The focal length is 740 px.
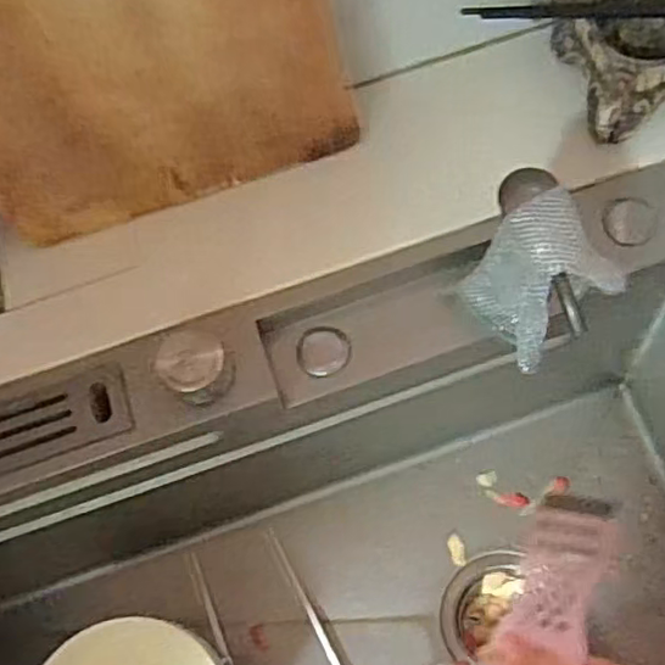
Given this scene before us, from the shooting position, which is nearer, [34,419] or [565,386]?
[34,419]

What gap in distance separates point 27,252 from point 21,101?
12.5cm

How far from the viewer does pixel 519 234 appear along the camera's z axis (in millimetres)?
433

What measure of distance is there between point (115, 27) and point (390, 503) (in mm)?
411

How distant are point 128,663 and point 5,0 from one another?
1.479 ft

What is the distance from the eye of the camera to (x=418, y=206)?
634 millimetres

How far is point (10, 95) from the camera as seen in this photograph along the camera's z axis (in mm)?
490

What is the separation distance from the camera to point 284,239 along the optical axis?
606 millimetres

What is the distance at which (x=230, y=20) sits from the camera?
48.4cm

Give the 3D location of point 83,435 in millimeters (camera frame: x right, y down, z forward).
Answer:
(-164, 73, 522)

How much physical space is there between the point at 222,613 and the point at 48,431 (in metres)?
0.23

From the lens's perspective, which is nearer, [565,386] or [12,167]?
[12,167]

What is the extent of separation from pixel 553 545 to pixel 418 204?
0.31 meters

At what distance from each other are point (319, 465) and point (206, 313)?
200mm

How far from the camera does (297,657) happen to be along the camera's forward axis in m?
0.61

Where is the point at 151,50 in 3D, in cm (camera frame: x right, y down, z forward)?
(-10.1, -15.9, 48.6)

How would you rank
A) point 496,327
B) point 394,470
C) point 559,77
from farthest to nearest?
point 394,470 → point 559,77 → point 496,327

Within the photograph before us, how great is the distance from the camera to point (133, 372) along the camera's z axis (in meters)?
0.53

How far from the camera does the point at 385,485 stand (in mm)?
664

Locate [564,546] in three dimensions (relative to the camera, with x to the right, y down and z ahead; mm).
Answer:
(149, 138, 448)

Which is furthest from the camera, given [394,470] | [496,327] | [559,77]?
[394,470]

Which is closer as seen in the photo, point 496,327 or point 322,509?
point 496,327

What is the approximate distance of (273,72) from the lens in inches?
20.27
